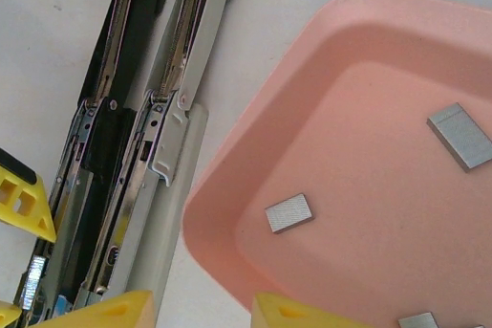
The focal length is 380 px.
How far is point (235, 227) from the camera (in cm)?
18.5
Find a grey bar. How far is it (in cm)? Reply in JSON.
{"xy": [458, 131], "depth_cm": 15.2}
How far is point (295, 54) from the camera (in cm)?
15.8
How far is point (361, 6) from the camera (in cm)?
15.0
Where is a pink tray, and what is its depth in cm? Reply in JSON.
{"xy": [404, 241], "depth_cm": 15.3}
